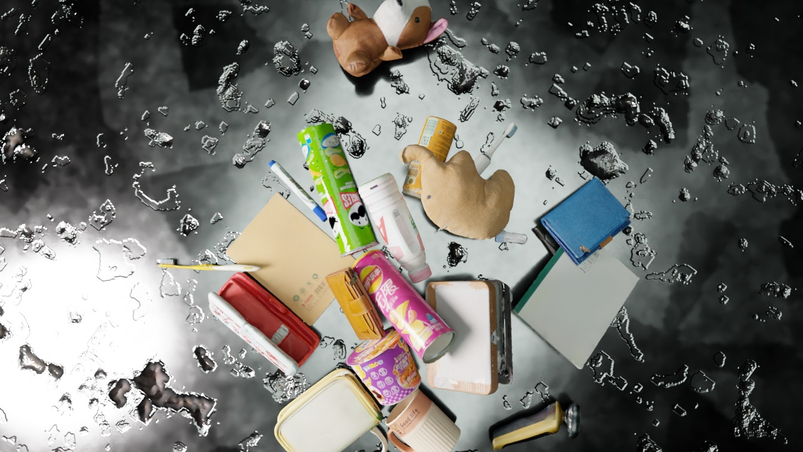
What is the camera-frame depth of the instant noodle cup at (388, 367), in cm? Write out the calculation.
Edge pixels: (365, 340), (409, 395)
True size parallel to the image plane ≈ 12.2 cm
Size in pixels = √((409 - 365)² + (395 - 340)²) = 70 px
Focal length ≈ 580 px
Distance = focal length × true size / size in pixels = 580 × 12.2 / 70 = 101.1 cm
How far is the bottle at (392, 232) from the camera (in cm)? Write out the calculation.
Edge pixels: (373, 179), (420, 282)
True size parallel to the image plane ≈ 19.9 cm
Size in pixels = √((420 - 373)² + (282 - 179)²) = 113 px
Distance = focal length × true size / size in pixels = 580 × 19.9 / 113 = 102.1 cm
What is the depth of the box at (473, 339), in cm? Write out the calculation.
Edge pixels: (469, 280), (469, 393)
True size parallel to the image plane ≈ 18.7 cm
Size in pixels = 393 - 280 = 113 px
Distance = focal length × true size / size in pixels = 580 × 18.7 / 113 = 96.0 cm
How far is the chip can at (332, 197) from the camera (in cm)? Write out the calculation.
Edge pixels: (312, 125), (360, 251)
True size parallel to the image plane ≈ 23.8 cm
Size in pixels = √((360 - 312)² + (251 - 125)²) = 135 px
Distance = focal length × true size / size in pixels = 580 × 23.8 / 135 = 102.3 cm
